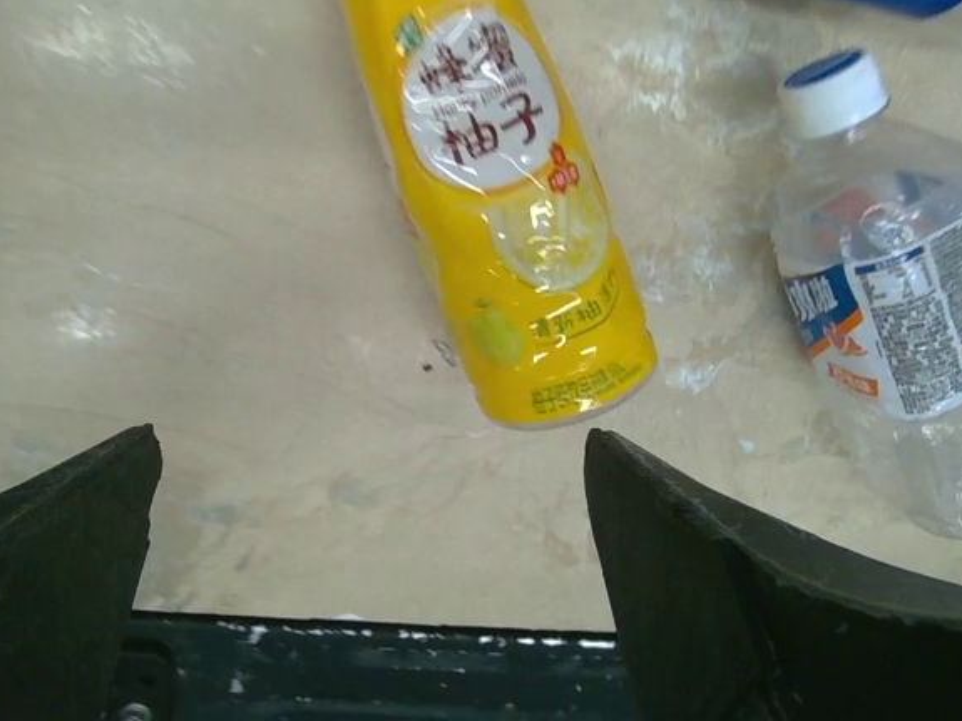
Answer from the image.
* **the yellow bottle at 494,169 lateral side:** Right.
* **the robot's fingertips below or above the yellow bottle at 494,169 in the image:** Below.
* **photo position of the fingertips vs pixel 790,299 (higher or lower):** Lower.
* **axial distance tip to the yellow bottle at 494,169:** 10.0 centimetres.
